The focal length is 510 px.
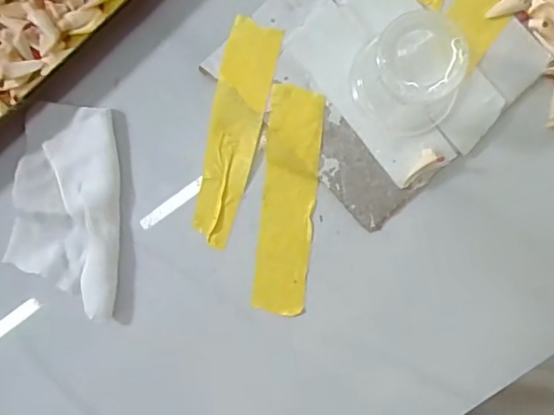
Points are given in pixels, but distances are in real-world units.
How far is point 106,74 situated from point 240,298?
3.83 inches

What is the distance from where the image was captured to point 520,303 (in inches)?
7.17

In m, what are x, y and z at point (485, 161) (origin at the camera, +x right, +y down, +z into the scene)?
(0.076, -0.017, 0.183)

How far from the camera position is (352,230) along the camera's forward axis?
0.188 meters

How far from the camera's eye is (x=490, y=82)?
0.585ft

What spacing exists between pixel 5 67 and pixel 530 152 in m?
0.192

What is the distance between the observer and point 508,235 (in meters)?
0.183

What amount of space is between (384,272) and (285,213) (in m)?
0.043

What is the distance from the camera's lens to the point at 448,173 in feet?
0.604

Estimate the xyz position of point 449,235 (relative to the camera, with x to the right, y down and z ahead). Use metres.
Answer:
(0.064, 0.010, 0.185)

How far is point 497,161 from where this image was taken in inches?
7.18

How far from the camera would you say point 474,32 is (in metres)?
0.178

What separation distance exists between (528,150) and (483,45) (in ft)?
0.135

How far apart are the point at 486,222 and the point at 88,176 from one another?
0.148 metres

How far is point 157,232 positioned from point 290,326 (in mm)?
62

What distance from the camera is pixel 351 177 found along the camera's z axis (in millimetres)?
185

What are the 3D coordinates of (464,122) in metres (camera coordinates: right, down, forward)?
(0.067, -0.030, 0.179)

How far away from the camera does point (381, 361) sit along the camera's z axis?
189mm
